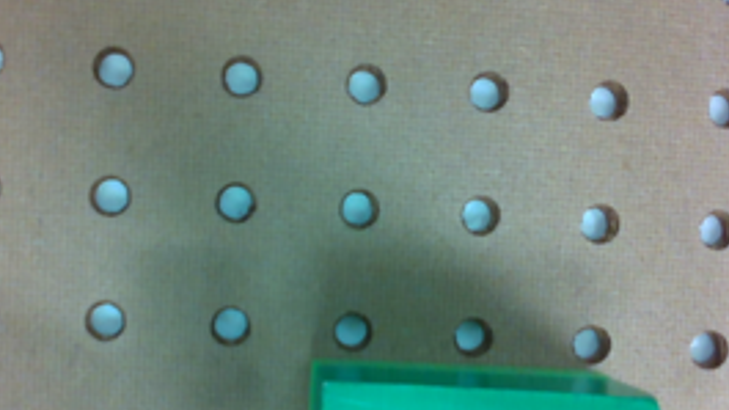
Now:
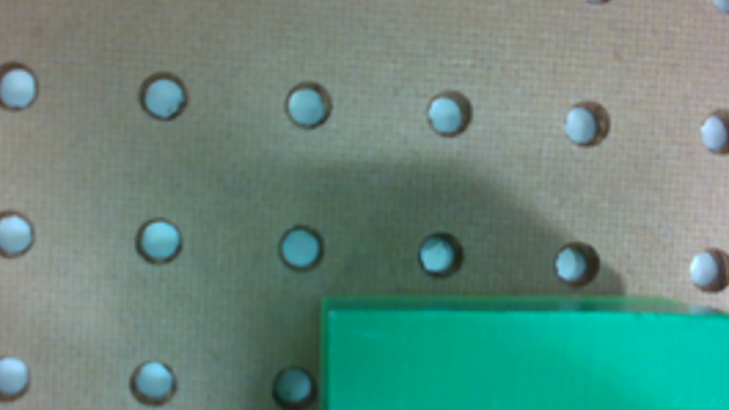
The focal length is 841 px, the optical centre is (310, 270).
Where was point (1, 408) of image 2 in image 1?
out of view
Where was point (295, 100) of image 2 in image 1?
[348, 204]
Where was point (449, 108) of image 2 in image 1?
[481, 209]
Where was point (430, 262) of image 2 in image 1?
[464, 343]
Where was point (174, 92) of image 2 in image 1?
[244, 198]
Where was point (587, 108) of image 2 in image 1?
[600, 209]
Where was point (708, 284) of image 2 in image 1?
[705, 362]
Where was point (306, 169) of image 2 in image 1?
[357, 263]
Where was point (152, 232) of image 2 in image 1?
[224, 318]
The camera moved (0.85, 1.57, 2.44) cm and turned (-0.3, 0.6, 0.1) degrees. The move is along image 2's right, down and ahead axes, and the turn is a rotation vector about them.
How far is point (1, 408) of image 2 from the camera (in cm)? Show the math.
Same point in image 1: out of view, so can't triangulate
Depth: about 14.9 cm
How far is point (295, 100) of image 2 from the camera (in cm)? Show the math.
Same point in image 1: (348, 204)
Lens distortion: small
Without the rotation = (348, 204) rotated by (0.3, -0.6, -0.1) degrees = (339, 200)
Disparity in y = 200 - 100 = 100 px
Pixels from centre = 200 - 270 = -70 px
Depth = (focal length * move down - pixels from centre * move ahead) / disparity = (841 * 1.57 - (-70) * 2.44) / 100 = (1320.37 - (-170.8)) / 100 = 1491.17 / 100 = 14.9 cm
